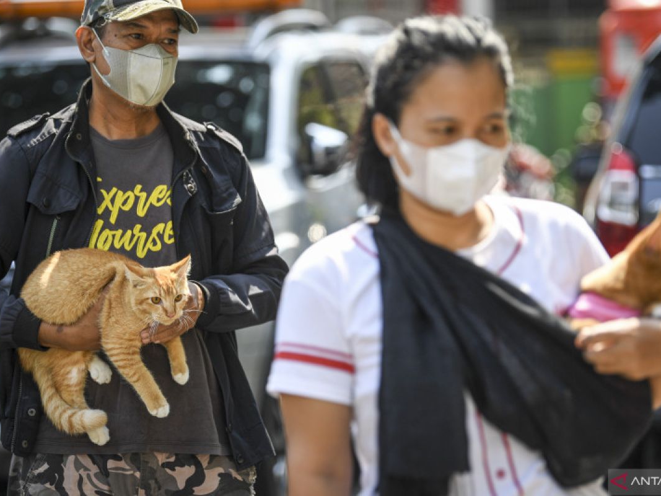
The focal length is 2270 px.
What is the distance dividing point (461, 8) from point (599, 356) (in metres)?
24.1

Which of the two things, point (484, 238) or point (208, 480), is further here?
point (208, 480)

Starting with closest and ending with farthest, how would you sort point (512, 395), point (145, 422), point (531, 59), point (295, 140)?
point (512, 395), point (145, 422), point (295, 140), point (531, 59)

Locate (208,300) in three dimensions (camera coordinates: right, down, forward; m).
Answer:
(-0.30, 0.13, 5.62)

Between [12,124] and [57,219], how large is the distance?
18.5ft

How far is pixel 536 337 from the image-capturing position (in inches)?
160

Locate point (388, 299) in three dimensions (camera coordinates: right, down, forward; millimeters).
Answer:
(103, 92, 4054)

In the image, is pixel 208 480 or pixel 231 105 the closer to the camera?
pixel 208 480

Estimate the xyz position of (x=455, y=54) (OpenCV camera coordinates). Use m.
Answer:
(0.23, -0.36, 4.17)

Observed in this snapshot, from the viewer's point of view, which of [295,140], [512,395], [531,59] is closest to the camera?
[512,395]

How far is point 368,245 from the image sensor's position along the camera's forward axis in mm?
4218

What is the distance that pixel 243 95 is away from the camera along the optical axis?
11.0 m

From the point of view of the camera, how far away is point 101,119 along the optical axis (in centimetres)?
591

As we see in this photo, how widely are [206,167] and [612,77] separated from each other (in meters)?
18.8

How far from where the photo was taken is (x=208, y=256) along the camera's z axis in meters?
5.93

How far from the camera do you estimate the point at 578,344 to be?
404 cm

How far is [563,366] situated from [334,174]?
7.01 metres

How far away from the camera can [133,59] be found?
5.83m

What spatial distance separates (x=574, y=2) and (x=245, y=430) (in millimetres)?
28111

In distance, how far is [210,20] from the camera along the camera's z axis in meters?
16.3

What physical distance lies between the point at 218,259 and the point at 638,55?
60.8 feet

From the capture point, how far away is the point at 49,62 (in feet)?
37.9

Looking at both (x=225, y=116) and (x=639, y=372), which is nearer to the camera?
(x=639, y=372)
